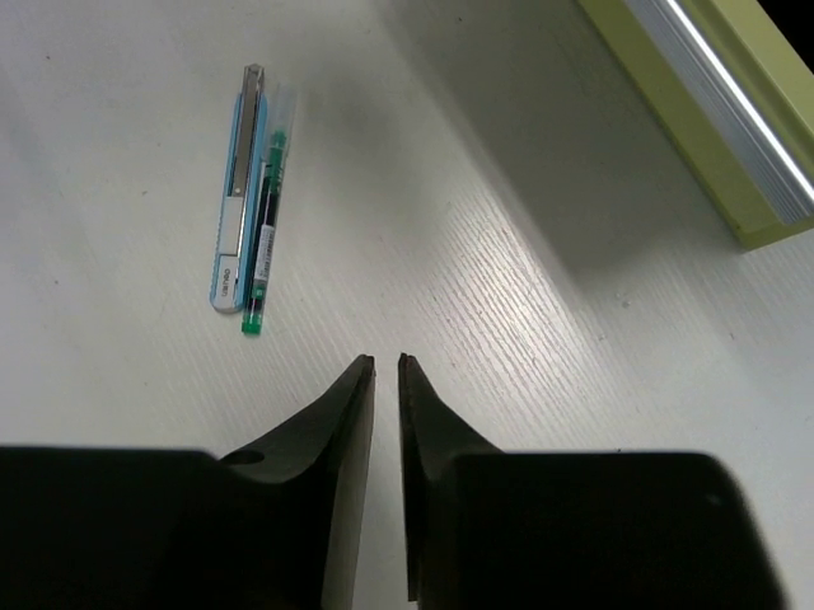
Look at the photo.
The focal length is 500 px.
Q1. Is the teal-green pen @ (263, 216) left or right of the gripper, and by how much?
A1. Left 2.9 in.

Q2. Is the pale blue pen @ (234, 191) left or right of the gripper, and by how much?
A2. Left 3.5 in.

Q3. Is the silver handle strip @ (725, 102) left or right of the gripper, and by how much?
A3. Right 3.8 in.

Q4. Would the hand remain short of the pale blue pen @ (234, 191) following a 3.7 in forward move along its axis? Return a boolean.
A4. True

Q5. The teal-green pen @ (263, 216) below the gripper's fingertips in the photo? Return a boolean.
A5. False.

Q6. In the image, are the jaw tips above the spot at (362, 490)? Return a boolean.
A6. True.

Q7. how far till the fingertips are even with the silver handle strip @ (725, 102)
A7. About 2.1 in.

